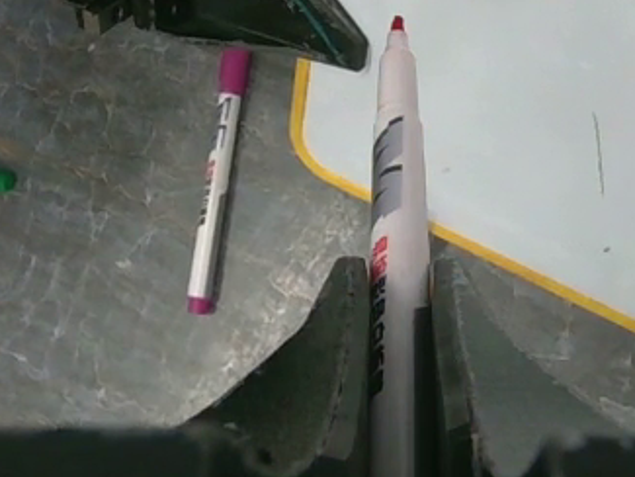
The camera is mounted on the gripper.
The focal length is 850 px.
[INFO] 3D dist the point at x=288, y=198 to the point at x=573, y=411: 30.9 cm.
[INFO] the point at x=514, y=356 depth (from camera): 9.8 cm.
[INFO] Distance (the point at x=147, y=149, the point at x=133, y=51): 4.9 cm.
[INFO] which nearer the point at x=573, y=411 vs the point at x=133, y=51: The point at x=573, y=411.
[INFO] sensor-to-point at x=571, y=155 distance: 29.0 cm.
[INFO] camera-to-point at x=147, y=149 distance: 40.7 cm.
[INFO] the point at x=288, y=198 depth from viewpoint: 38.7 cm.
[INFO] Euclidean distance the point at x=571, y=155 to the point at x=581, y=259: 4.8 cm.
